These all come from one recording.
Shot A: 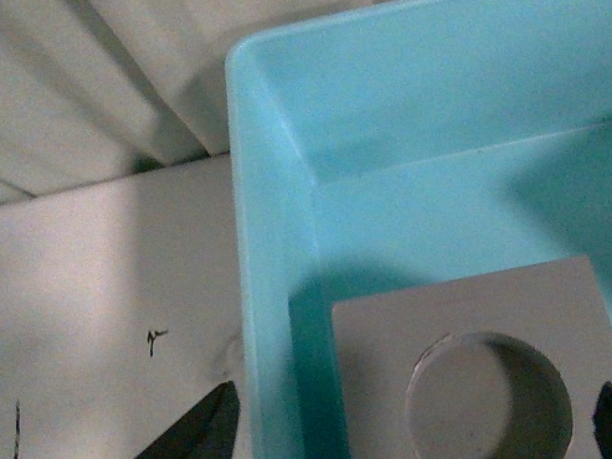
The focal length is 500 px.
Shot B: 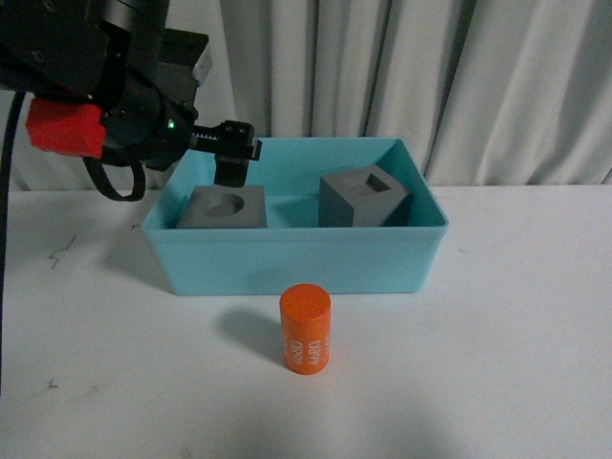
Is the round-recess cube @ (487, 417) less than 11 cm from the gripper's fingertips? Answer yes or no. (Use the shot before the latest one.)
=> Yes.
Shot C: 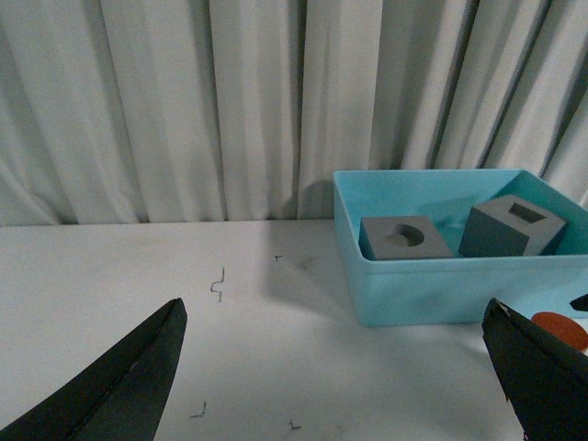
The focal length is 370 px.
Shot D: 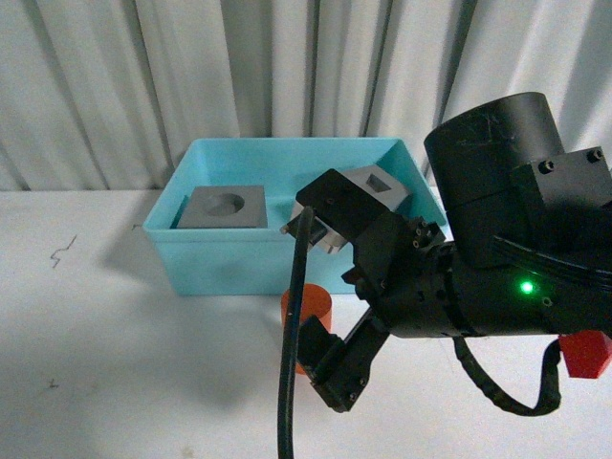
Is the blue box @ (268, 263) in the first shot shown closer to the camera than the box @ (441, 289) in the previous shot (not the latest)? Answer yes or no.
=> Yes.
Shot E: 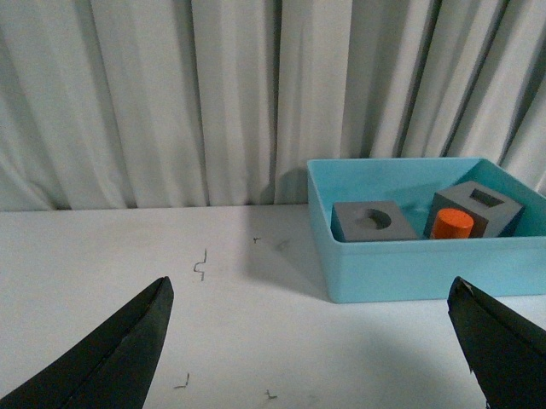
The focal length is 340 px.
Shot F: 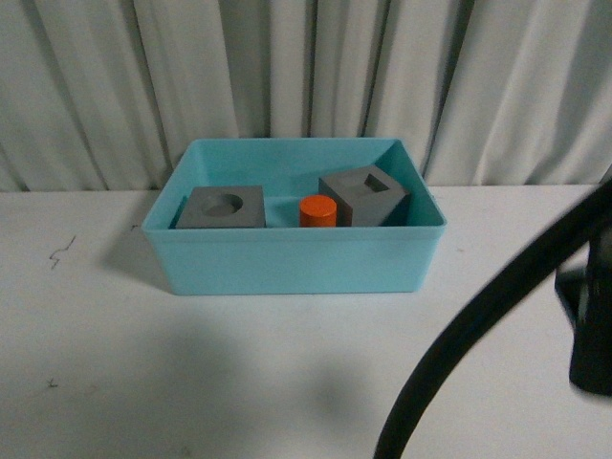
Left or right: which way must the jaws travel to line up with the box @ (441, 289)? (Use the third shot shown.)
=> Right.
